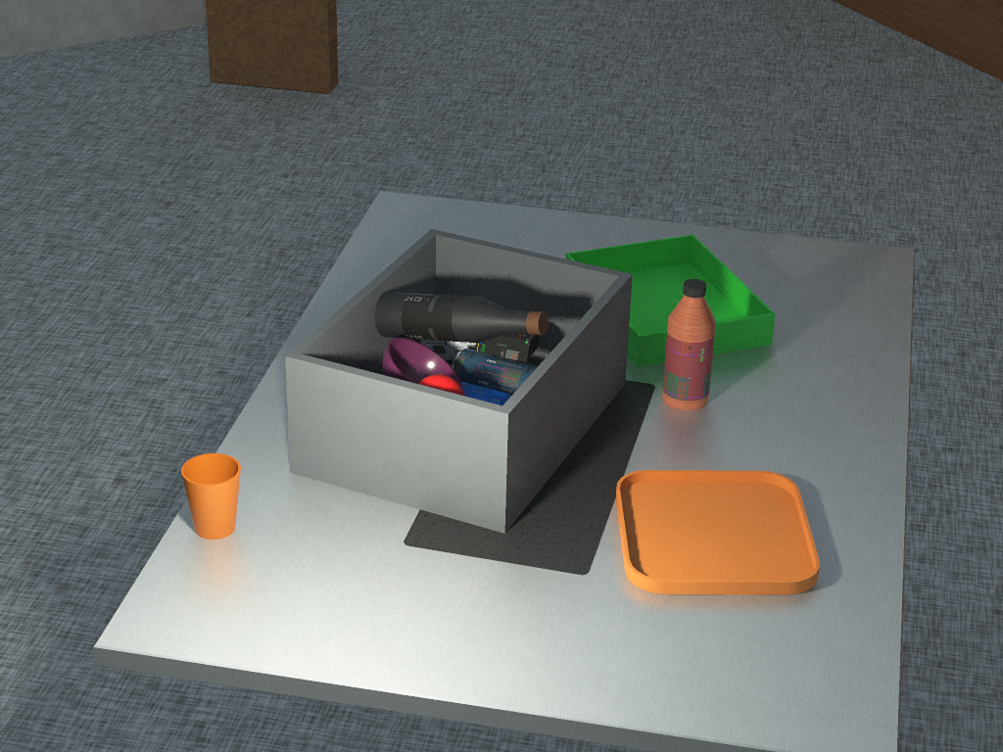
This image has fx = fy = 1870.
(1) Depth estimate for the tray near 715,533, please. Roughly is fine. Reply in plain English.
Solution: Looks like 2.3 meters.
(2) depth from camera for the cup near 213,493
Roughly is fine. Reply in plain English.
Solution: Depth: 2.2 meters.
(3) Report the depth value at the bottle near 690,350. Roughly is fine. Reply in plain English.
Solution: Maybe 2.5 meters.
